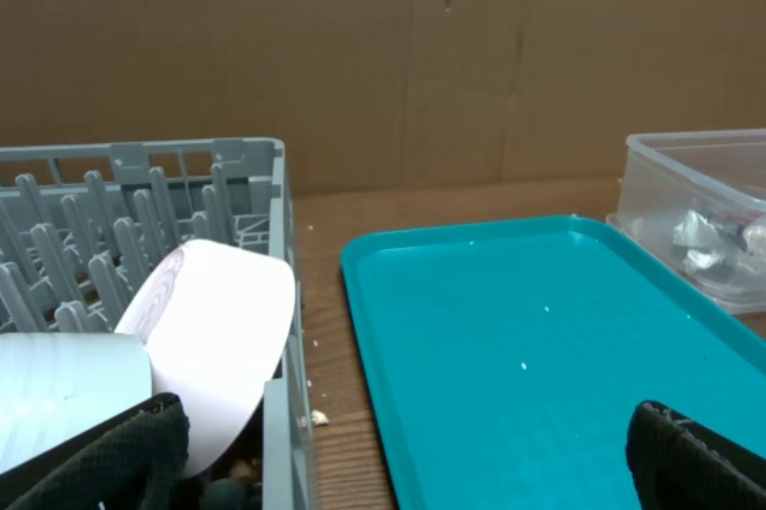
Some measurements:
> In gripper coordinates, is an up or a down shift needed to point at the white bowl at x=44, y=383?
down
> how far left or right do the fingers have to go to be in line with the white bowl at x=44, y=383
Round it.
left by 13 centimeters
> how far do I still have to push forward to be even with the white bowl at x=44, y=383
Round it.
5 centimeters
